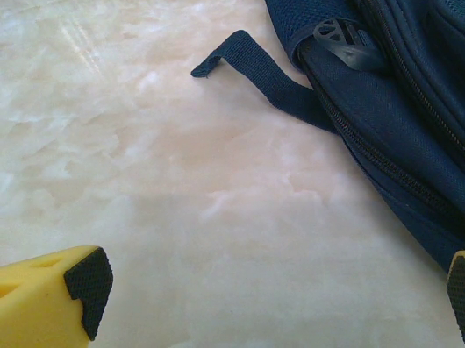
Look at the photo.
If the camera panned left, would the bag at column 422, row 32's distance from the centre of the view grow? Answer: Yes
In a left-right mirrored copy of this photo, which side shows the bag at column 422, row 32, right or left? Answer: Left
